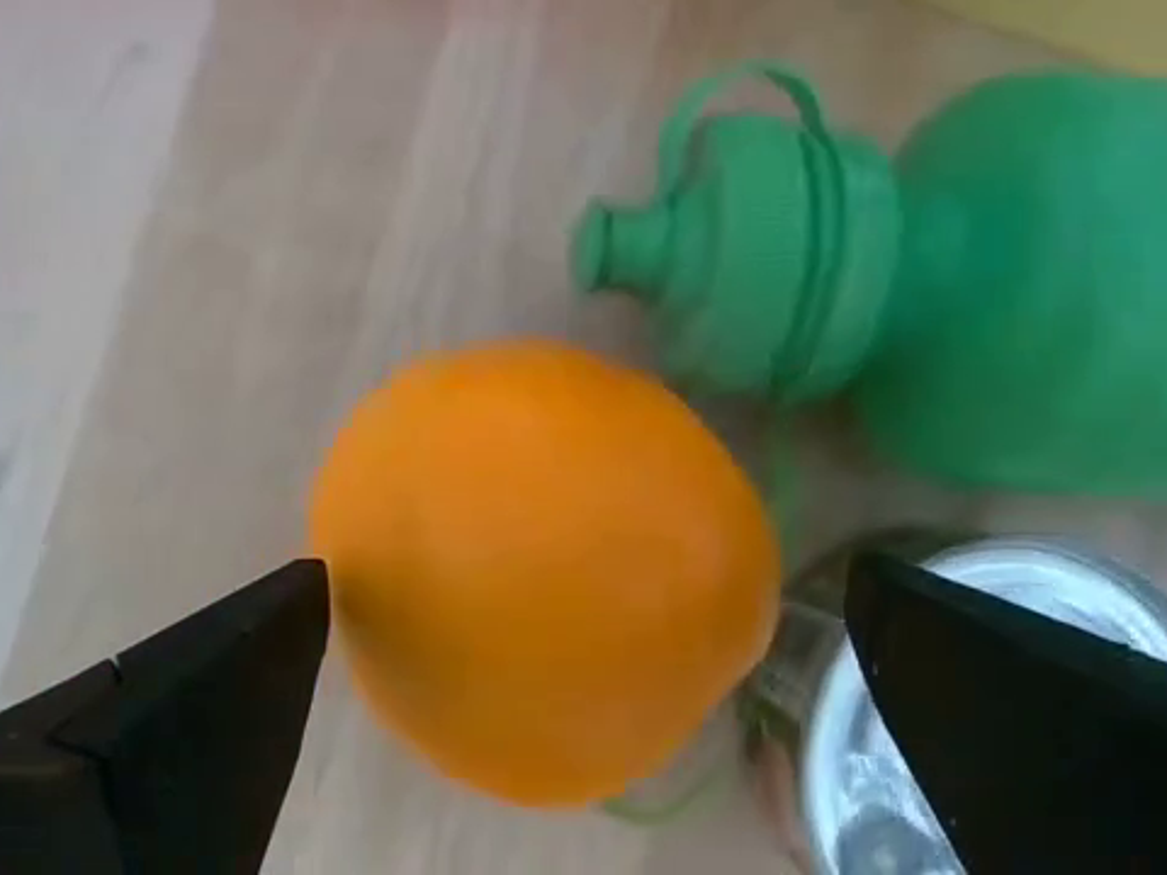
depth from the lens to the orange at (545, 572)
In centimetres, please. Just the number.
10.6

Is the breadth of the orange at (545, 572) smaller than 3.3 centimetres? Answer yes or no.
No.

